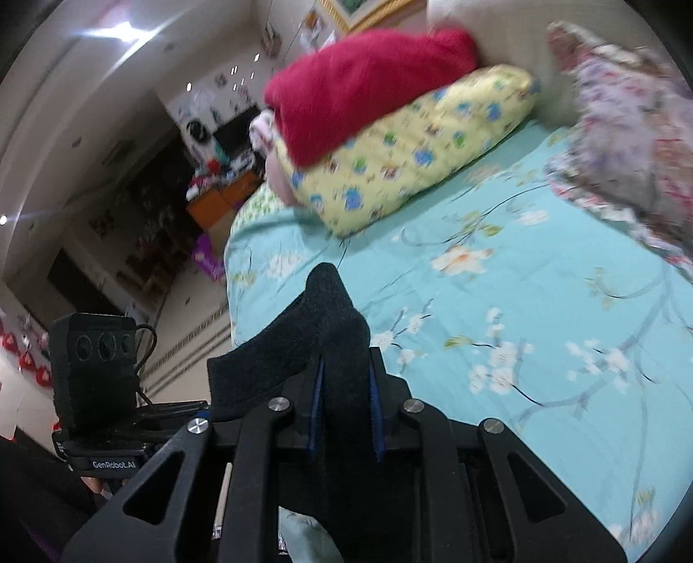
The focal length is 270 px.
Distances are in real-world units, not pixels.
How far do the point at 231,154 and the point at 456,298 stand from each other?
8.878 ft

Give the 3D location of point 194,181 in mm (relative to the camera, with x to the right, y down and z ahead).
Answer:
(-1507, -1031, 2247)

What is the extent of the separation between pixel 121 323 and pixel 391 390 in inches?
7.87

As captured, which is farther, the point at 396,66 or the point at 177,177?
the point at 177,177

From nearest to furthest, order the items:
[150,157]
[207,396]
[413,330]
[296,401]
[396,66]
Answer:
[296,401], [413,330], [396,66], [207,396], [150,157]

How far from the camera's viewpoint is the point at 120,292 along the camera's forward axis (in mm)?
3219

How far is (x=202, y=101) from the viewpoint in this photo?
6.614ft

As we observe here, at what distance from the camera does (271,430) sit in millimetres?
66

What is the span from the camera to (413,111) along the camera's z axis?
377 mm

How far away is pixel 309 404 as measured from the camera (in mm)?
80

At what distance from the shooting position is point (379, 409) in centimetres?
7.8

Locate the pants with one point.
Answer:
[329,325]

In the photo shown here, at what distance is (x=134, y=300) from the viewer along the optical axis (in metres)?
3.378

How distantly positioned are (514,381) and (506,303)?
86 mm

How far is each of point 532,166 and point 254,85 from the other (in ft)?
9.301

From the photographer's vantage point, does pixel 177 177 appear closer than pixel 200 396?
No

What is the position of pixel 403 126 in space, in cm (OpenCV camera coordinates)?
(10.1, -26.4, 38.4)

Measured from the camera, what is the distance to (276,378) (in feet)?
0.443
